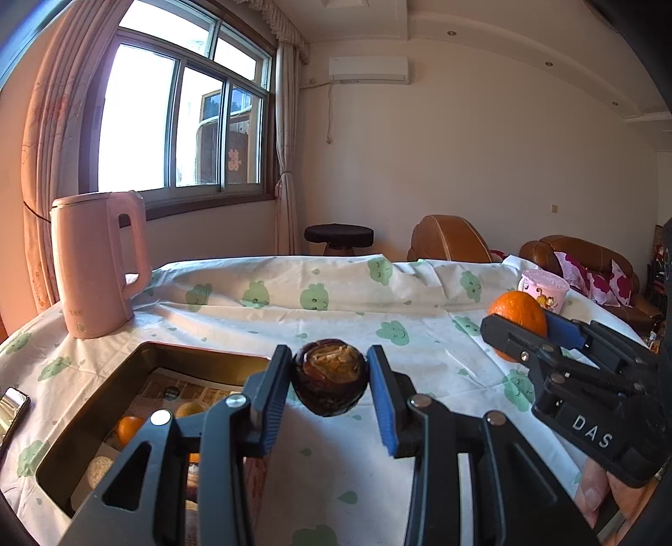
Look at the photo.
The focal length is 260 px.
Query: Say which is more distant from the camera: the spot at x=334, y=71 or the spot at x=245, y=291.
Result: The spot at x=334, y=71
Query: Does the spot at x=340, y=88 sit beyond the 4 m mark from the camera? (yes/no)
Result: No
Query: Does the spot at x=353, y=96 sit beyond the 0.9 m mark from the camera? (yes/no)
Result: Yes
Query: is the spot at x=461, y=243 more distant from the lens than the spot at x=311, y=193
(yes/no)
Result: No
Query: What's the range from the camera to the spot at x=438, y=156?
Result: 2.06 m
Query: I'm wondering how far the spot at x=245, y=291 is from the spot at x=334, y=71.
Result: 2.62 m
